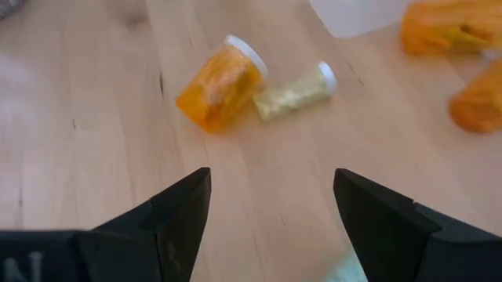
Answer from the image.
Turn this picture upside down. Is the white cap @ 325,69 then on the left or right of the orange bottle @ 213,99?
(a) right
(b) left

(b)

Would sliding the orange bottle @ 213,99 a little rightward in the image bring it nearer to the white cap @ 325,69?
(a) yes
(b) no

(a)

